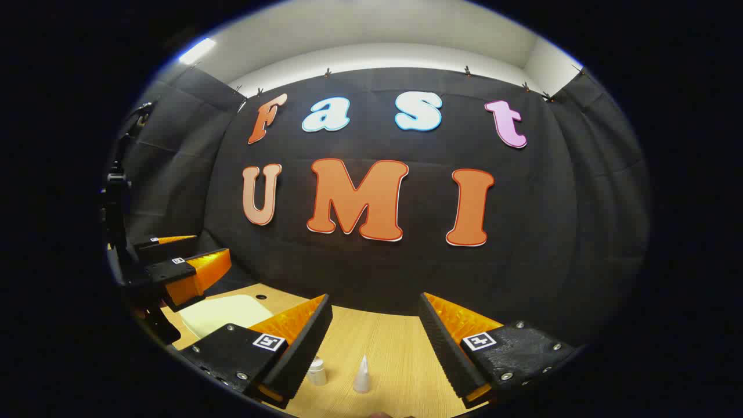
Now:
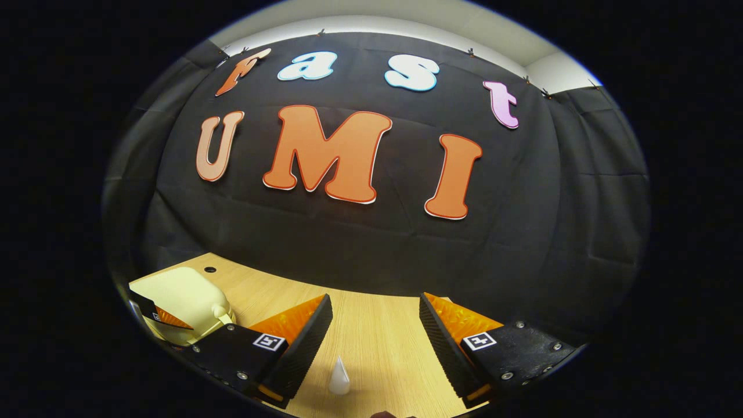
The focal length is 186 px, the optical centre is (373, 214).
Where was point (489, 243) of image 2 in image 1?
[511, 263]
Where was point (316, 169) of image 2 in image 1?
[350, 215]
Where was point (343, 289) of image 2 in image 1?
[380, 313]
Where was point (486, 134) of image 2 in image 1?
[496, 160]
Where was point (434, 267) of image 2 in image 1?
[461, 290]
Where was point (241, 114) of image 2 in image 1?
[279, 166]
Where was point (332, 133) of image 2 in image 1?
[359, 183]
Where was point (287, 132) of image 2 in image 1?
[322, 184]
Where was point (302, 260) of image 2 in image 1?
[344, 289]
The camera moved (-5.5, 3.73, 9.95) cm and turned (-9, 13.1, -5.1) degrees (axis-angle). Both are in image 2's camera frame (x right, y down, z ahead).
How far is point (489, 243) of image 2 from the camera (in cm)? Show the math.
In image 1: (511, 263)
Lens distortion: too large to triangulate
Depth ≈ 59.7 cm
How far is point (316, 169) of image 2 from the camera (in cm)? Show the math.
In image 1: (350, 215)
Lens distortion: too large to triangulate
Depth ≈ 51.4 cm
